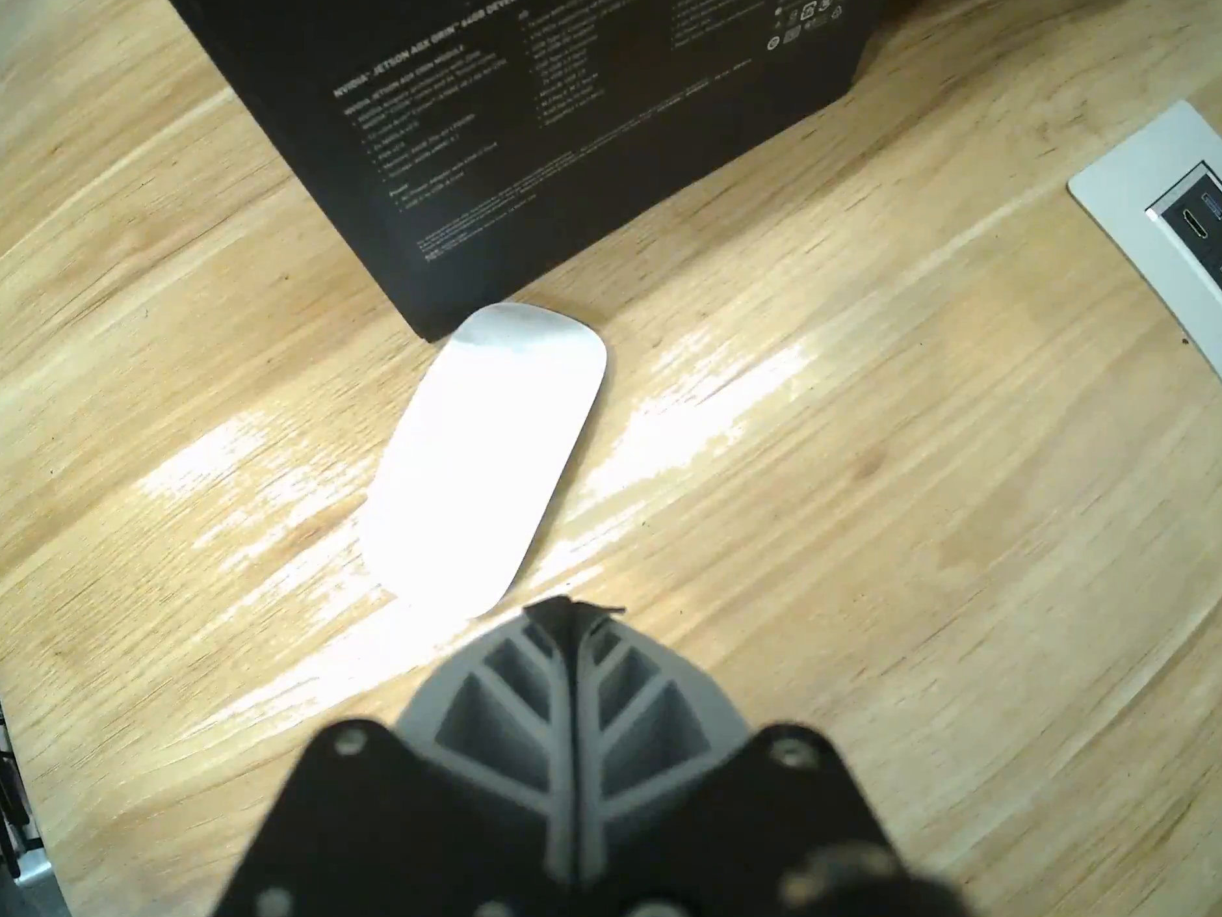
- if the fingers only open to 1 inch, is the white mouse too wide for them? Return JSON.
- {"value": true}
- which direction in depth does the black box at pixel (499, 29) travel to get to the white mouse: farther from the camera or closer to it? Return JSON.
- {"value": "farther"}
